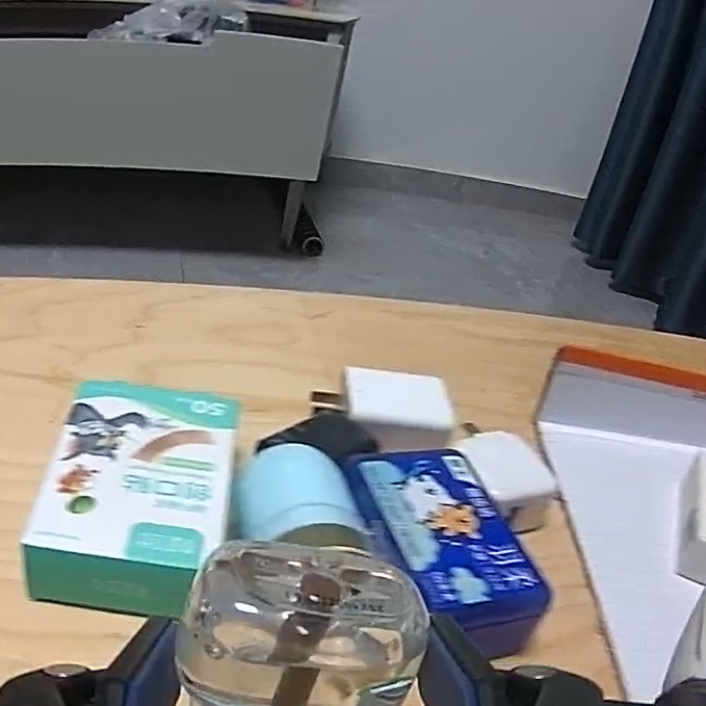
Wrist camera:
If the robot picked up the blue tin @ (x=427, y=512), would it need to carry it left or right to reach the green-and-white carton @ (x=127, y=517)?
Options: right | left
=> left
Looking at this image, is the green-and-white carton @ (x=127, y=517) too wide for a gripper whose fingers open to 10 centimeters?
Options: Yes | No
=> No
